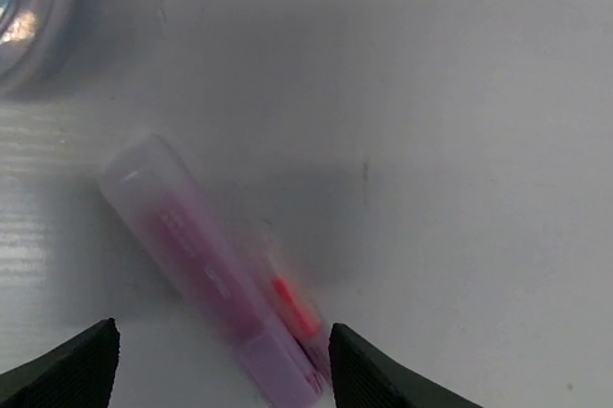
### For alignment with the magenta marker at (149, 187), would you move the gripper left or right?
left

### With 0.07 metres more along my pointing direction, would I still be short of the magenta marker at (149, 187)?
nope

